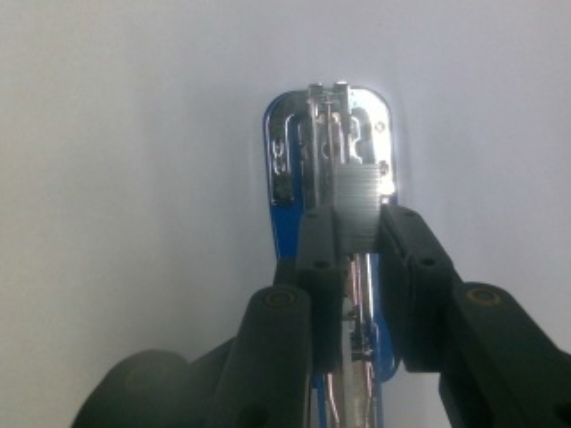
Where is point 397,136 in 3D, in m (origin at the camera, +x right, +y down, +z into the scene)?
(0.052, -0.036, 0.177)

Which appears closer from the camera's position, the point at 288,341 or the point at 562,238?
the point at 288,341

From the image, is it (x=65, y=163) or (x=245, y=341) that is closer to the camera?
(x=245, y=341)

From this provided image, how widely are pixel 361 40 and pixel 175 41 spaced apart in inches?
3.38

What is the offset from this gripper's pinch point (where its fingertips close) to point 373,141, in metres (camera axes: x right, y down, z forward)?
(0.018, -0.037, 0.050)

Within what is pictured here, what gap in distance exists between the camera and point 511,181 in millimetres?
173

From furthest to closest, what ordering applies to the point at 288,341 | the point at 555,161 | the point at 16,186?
the point at 16,186
the point at 555,161
the point at 288,341

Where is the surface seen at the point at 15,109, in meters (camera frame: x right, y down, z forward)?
(-0.124, -0.048, 0.191)

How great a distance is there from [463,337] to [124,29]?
0.193m

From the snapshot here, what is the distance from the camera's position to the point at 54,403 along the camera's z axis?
0.194 metres

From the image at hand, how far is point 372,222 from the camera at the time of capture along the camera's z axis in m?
0.108

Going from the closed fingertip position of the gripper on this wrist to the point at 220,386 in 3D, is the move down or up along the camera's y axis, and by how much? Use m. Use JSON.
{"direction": "down", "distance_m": 0.017}

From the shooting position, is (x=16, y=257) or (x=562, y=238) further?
(x=16, y=257)

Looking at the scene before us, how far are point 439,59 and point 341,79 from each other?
0.154 feet

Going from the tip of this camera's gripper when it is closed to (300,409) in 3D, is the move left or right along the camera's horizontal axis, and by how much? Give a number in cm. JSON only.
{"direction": "left", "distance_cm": 1.8}

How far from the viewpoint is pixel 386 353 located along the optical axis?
168 millimetres

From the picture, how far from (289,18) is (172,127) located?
74 mm

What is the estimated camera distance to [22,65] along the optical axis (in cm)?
19.0

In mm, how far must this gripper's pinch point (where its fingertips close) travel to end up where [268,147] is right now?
72

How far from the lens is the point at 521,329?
5.9cm

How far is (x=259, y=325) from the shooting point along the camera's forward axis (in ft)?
0.214

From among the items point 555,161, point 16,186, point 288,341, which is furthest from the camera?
point 16,186

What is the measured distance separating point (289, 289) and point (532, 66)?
0.563ft

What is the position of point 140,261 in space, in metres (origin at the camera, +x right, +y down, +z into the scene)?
(-0.067, 0.022, 0.189)

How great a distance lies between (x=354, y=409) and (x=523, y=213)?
0.118 meters

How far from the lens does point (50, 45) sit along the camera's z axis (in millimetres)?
189

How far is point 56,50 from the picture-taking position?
0.189m
